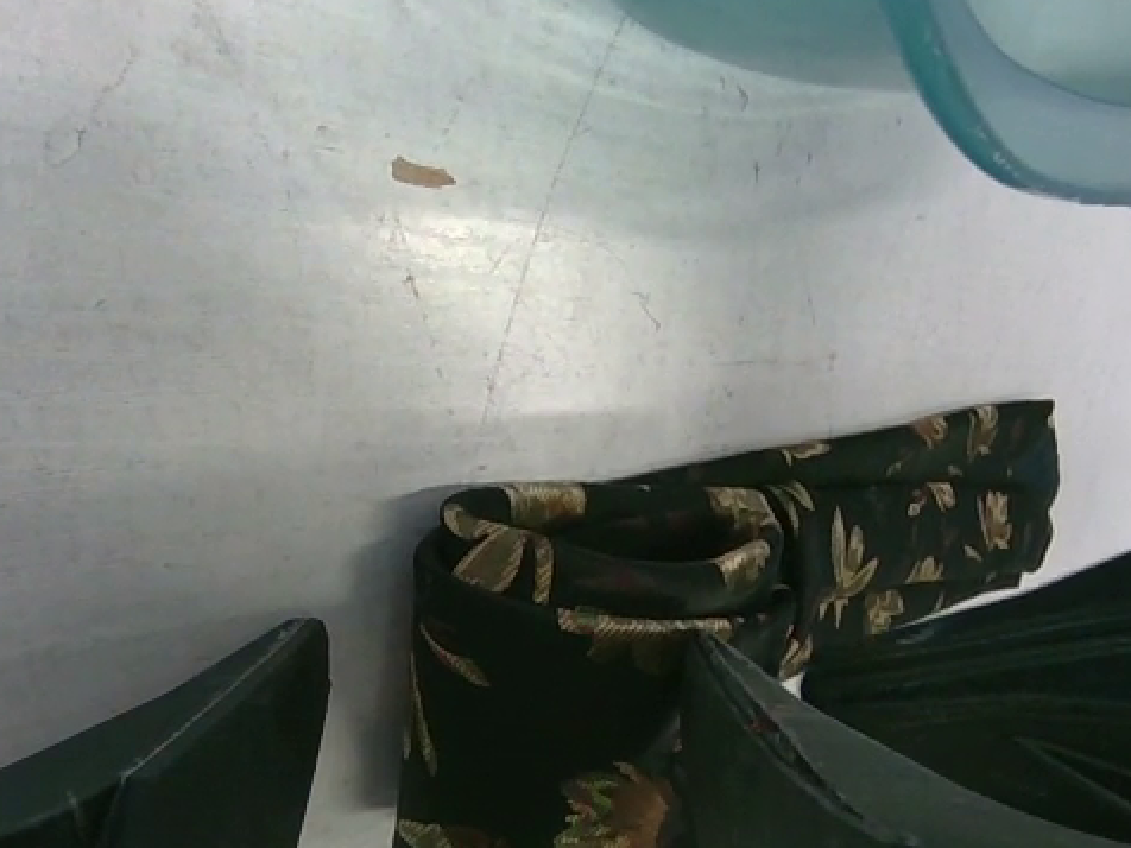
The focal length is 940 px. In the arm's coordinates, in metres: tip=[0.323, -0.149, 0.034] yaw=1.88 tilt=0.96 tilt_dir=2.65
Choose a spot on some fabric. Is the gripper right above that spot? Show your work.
Fabric: pixel (564, 595)
Where the gripper would land: (498, 647)
Gap right in the picture ≈ 0.006 m
Gap up in the picture ≈ 0.010 m
Picture right, in the arm's axes = (cos(yaw), sin(yaw)) = (cos(1.88), sin(1.88)) = (-0.304, 0.953)
Picture up, in the arm's axes = (-sin(yaw), cos(yaw)) = (-0.953, -0.304)
Move = gap right × picture right + gap up × picture up = 0.006 × (-0.304, 0.953) + 0.010 × (-0.953, -0.304) = (-0.011, 0.003) m
Goal = tip + move = (0.323, -0.149) + (-0.011, 0.003) = (0.312, -0.146) m
Length of the move = √((-0.011)² + 0.003²) = 0.011 m
Lined up (within 0.02 m)? 0.011 < 0.02, so yes
